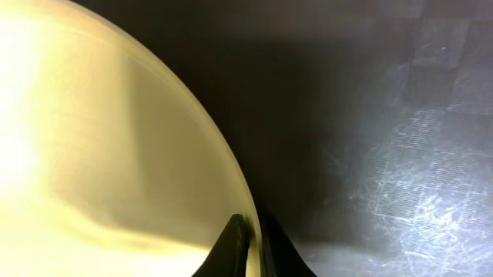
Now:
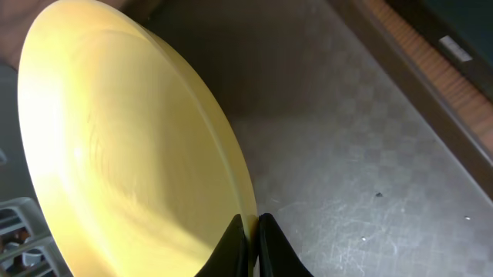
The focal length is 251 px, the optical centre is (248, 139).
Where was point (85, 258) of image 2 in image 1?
out of view
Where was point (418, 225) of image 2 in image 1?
out of view
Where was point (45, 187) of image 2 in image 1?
out of view
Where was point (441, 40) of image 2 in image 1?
out of view
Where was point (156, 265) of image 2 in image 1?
out of view
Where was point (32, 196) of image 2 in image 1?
out of view
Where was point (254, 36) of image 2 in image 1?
out of view
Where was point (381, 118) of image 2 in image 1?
out of view
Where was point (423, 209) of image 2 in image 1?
out of view
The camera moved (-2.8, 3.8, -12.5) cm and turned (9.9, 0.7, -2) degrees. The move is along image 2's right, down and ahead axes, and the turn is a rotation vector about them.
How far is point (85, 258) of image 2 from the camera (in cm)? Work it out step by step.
In image 1: out of view, so can't triangulate
Depth by eye ≈ 16.3 cm
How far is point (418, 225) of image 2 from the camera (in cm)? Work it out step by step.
In image 1: out of view, so can't triangulate
Depth by eye ≈ 19.5 cm
